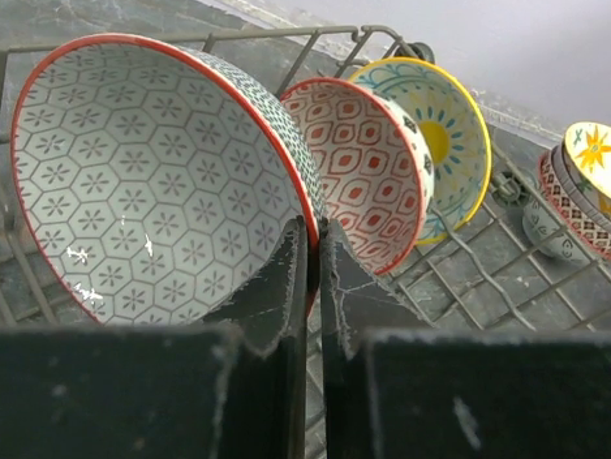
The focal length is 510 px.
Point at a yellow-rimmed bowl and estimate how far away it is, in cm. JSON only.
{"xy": [435, 101], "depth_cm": 35.0}
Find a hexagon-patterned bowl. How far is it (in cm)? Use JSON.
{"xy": [163, 170], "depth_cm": 18.7}
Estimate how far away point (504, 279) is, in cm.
41.9
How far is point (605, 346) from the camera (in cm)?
3.4
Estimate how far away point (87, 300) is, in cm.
18.5
